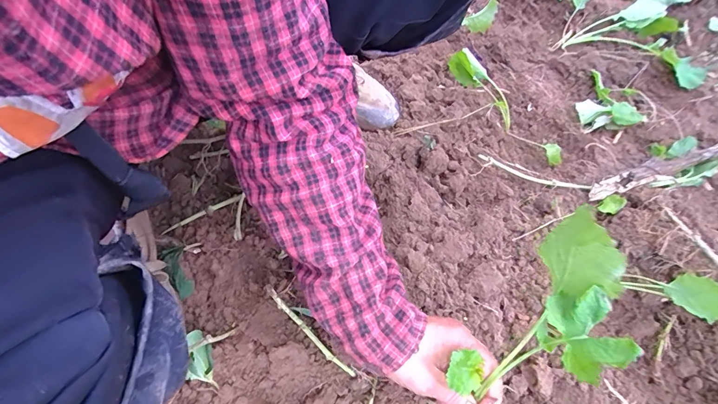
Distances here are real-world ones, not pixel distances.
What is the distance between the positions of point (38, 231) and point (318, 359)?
1.052 feet

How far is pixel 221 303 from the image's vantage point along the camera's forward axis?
0.457 meters

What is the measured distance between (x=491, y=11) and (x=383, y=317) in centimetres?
54.1

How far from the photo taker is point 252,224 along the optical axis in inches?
19.98

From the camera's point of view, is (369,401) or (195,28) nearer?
(195,28)

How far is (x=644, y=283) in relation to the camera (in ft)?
1.477

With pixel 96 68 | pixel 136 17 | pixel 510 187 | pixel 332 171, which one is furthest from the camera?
pixel 510 187

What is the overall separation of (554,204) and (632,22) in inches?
20.70

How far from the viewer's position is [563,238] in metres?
0.272

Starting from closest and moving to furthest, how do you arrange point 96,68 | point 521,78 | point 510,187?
point 96,68
point 510,187
point 521,78

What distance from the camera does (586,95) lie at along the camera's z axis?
27.12 inches

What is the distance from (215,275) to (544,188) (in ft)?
1.564

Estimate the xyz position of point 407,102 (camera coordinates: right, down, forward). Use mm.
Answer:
(79, -161, 605)

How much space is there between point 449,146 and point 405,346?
0.377 m

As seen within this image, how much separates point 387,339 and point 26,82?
0.899ft

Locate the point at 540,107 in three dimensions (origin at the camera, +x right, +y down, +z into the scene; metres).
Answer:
(0.314, -0.164, 0.642)

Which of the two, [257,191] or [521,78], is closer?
[257,191]

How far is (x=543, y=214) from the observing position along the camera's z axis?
51.4 centimetres

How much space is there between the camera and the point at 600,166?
592mm

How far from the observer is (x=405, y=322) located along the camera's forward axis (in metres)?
0.308

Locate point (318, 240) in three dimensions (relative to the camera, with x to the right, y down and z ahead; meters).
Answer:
(-0.034, 0.033, 0.316)

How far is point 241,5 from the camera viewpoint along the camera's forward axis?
193 mm

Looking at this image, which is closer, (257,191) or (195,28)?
(195,28)
